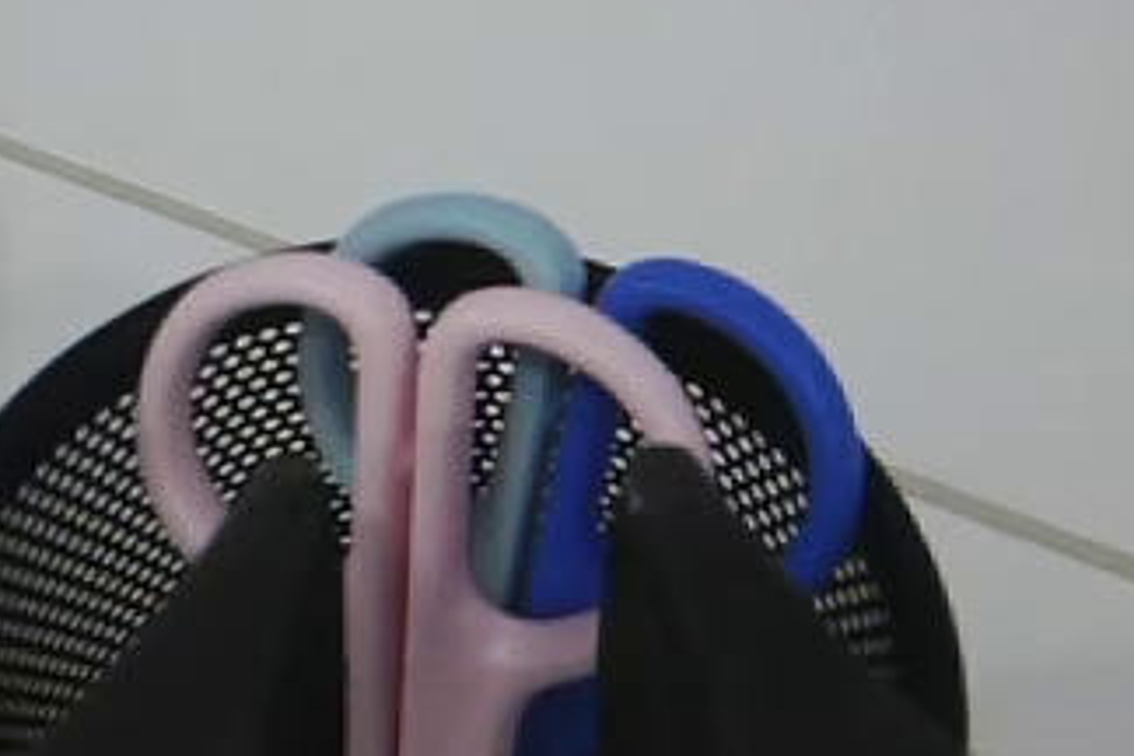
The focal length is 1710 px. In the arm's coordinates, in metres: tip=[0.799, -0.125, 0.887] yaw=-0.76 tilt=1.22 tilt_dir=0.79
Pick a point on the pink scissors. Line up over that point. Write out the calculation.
Pink scissors: at (442, 670)
Going straight down, the gripper lands at: (447, 634)
Gap right in the picture ≈ 0.000 m
Gap up in the picture ≈ -0.001 m
Picture right, in the arm's axes = (cos(yaw), sin(yaw)) = (cos(-0.76), sin(-0.76)) = (0.725, -0.689)
Picture up, in the arm's axes = (-sin(yaw), cos(yaw)) = (0.689, 0.725)
Move = gap right × picture right + gap up × picture up = 0.000 × (0.725, -0.689) + (-0.001) × (0.689, 0.725) = (-0.001, -0.001) m
Target = tip + move = (0.799, -0.125) + (-0.001, -0.001) = (0.798, -0.126) m
Distance to move = √((-0.001)² + (-0.001)²) = 0.001 m
Lined up already (within 0.02 m)? 0.001 < 0.02, so yes
